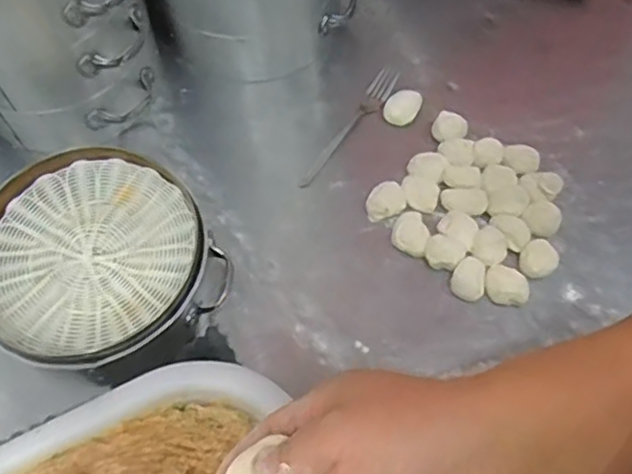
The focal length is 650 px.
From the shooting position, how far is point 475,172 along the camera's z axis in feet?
2.009

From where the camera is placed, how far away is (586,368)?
0.960 feet

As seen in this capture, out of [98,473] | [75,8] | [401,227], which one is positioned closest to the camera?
[98,473]

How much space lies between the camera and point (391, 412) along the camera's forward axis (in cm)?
28.9

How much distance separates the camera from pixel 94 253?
21.39 inches

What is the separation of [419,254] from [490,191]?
92mm

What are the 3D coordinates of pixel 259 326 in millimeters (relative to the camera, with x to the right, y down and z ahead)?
(-49, 78, 568)

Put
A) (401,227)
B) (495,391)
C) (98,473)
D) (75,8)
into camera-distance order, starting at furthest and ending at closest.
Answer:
(401,227) > (75,8) > (98,473) > (495,391)

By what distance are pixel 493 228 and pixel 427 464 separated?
340 mm

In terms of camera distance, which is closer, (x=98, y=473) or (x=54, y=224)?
(x=98, y=473)

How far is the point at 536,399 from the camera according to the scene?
28.2 cm

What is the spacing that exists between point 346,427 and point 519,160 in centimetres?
40.9

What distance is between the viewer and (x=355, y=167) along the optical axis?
0.635m

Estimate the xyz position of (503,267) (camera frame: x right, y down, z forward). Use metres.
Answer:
(0.166, 0.027, 0.575)

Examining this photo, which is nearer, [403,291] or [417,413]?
[417,413]

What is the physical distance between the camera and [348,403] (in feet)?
0.974

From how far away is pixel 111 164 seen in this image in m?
0.576

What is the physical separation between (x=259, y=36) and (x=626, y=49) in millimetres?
397

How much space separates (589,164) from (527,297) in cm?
16.9

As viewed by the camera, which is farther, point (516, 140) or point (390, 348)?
point (516, 140)

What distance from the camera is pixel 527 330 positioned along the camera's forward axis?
556 mm

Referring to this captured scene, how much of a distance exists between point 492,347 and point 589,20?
399mm

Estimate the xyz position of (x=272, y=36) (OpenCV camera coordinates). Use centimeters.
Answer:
(-4.6, -21.2, 68.5)
